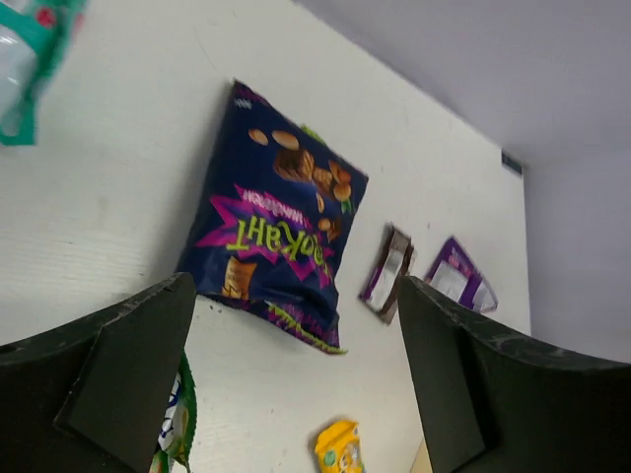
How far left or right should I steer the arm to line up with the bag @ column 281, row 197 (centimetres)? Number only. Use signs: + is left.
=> 2
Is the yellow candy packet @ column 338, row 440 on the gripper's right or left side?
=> right
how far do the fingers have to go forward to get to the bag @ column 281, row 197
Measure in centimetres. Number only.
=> 16
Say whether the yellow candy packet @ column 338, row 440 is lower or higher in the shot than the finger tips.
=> lower
